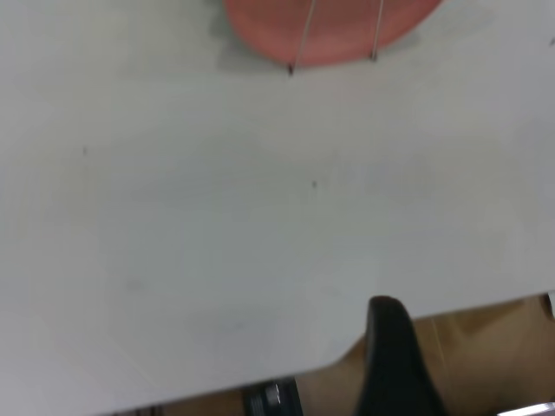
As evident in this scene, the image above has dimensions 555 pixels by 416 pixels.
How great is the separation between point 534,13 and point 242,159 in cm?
33.5

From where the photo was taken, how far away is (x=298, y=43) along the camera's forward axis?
504 mm

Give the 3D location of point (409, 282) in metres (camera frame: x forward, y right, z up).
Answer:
(0.466, 0.111, -0.060)

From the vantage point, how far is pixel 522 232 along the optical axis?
48.3 cm

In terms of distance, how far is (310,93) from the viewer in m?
0.512

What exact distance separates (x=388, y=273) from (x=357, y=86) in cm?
18.4

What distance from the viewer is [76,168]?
1.581ft

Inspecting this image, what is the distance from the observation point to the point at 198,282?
0.459m

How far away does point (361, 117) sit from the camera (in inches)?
19.99

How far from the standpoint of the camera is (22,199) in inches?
18.60

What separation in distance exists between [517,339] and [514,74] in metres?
0.683

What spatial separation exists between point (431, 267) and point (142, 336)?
255mm

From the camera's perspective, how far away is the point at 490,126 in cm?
51.1

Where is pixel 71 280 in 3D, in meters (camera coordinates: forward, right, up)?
(0.455, -0.180, -0.056)

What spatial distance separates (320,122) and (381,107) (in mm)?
61

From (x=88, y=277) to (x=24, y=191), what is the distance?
99 mm

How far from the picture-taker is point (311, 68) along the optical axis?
51.9cm

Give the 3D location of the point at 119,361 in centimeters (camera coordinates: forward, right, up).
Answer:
(43.9, -13.5, -12.1)
